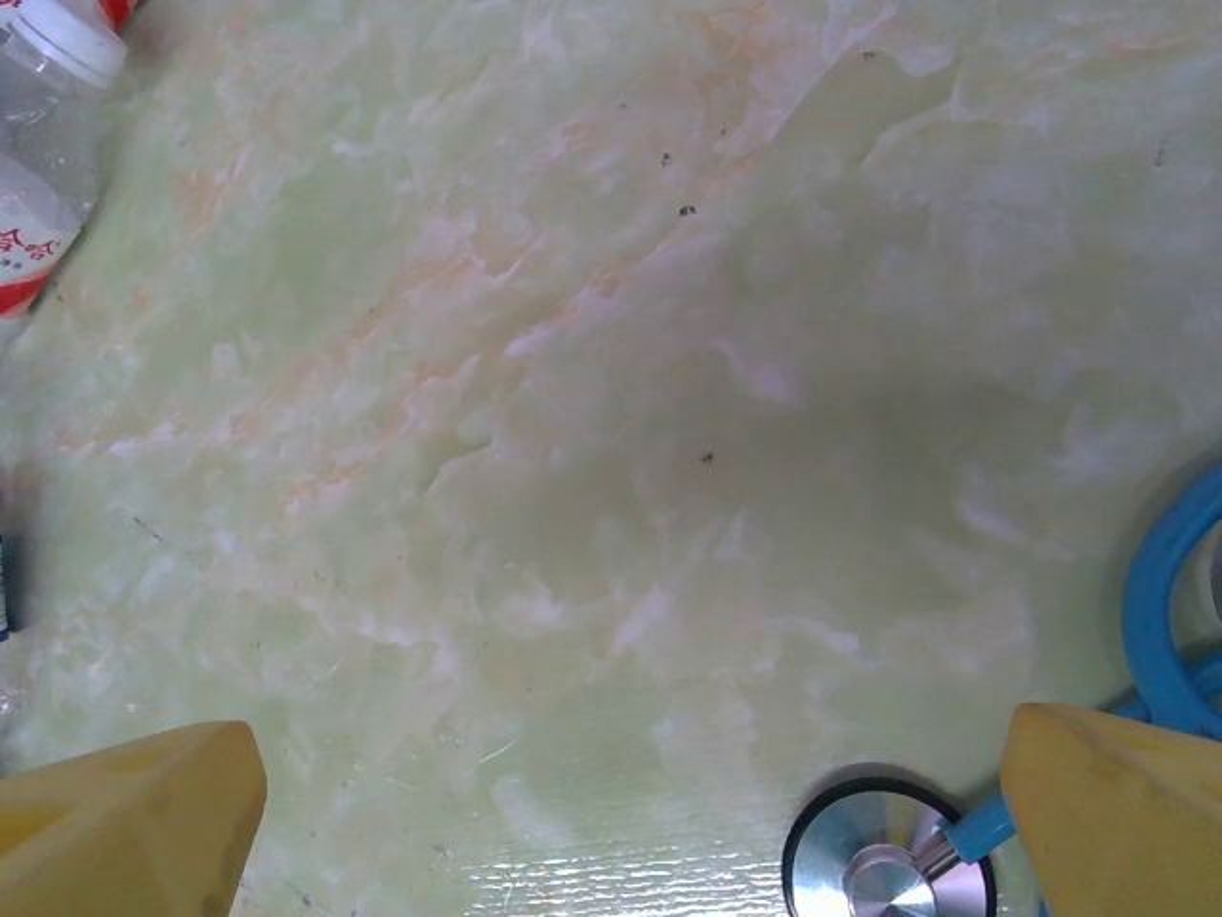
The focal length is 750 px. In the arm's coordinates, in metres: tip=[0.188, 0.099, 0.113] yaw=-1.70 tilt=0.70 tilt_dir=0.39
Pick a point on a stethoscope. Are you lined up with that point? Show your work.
Stethoscope: pixel (881, 849)
Spot straight below the gripper: (785, 661)
Offset right in the picture ≈ 0.021 m
Offset up in the picture ≈ -0.040 m
Picture right, in the arm's axes = (cos(yaw), sin(yaw)) = (cos(-1.70), sin(-1.70)) = (-0.129, -0.992)
Picture up, in the arm's axes = (-sin(yaw), cos(yaw)) = (0.992, -0.129)
Move = offset right × picture right + offset up × picture up = 0.021 × (-0.129, -0.992) + (-0.040) × (0.992, -0.129) = (-0.042, -0.016) m
Target = tip + move = (0.188, 0.099) + (-0.042, -0.016) = (0.146, 0.083) m
Length of the move = √((-0.042)² + (-0.016)²) = 0.045 m
Lined up (within 0.02 m)? 0.045 ≥ 0.02, so no
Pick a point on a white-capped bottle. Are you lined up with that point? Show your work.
White-capped bottle: pixel (62, 58)
Spot straight below the gripper: (785, 661)
Offset right in the picture ≈ -0.246 m
Offset up in the picture ≈ 0.216 m
Picture right, in the arm's axes = (cos(yaw), sin(yaw)) = (cos(-1.70), sin(-1.70)) = (-0.129, -0.992)
Picture up, in the arm's axes = (-sin(yaw), cos(yaw)) = (0.992, -0.129)
Move = offset right × picture right + offset up × picture up = -0.246 × (-0.129, -0.992) + 0.216 × (0.992, -0.129) = (0.246, 0.216) m
Target = tip + move = (0.188, 0.099) + (0.246, 0.216) = (0.434, 0.315) m
Length of the move = √(0.246² + 0.216²) = 0.327 m
Lined up (within 0.02 m)? 0.327 ≥ 0.02, so no
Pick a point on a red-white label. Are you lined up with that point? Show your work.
Red-white label: pixel (31, 247)
Spot straight below the gripper: (785, 661)
Offset right in the picture ≈ -0.282 m
Offset up in the picture ≈ 0.156 m
Picture right, in the arm's axes = (cos(yaw), sin(yaw)) = (cos(-1.70), sin(-1.70)) = (-0.129, -0.992)
Picture up, in the arm's axes = (-sin(yaw), cos(yaw)) = (0.992, -0.129)
Move = offset right × picture right + offset up × picture up = -0.282 × (-0.129, -0.992) + 0.156 × (0.992, -0.129) = (0.191, 0.260) m
Target = tip + move = (0.188, 0.099) + (0.191, 0.260) = (0.379, 0.359) m
Length of the move = √(0.191² + 0.260²) = 0.323 m
Lined up (within 0.02 m)? 0.323 ≥ 0.02, so no
